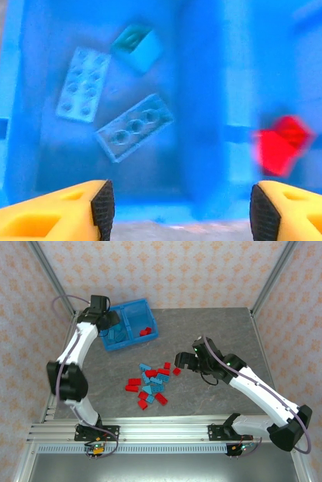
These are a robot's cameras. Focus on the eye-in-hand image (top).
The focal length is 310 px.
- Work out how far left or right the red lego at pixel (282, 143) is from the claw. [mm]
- Right 102 mm.
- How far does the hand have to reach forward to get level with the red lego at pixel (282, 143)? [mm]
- 183 mm.
